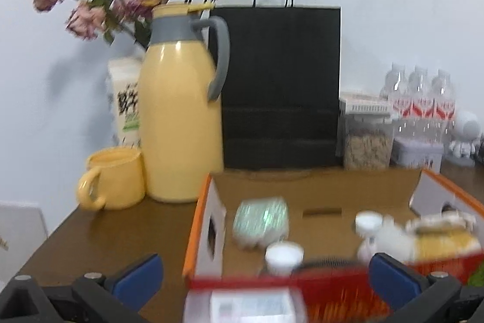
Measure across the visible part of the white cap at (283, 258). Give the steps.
Real size ≈ 4.1 cm
Edges: (264, 258), (302, 258)
Size in the image = 302 - 264 = 38 px
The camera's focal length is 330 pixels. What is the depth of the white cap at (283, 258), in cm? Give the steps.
Distance from the camera = focal length × real size / size in the image = 330 × 4.1 / 38 = 35.6 cm
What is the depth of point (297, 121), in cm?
61.9
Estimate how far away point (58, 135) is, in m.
0.72
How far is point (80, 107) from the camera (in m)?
0.70
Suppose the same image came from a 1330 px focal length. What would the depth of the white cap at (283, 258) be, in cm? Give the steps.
Distance from the camera = focal length × real size / size in the image = 1330 × 4.1 / 38 = 143.5 cm
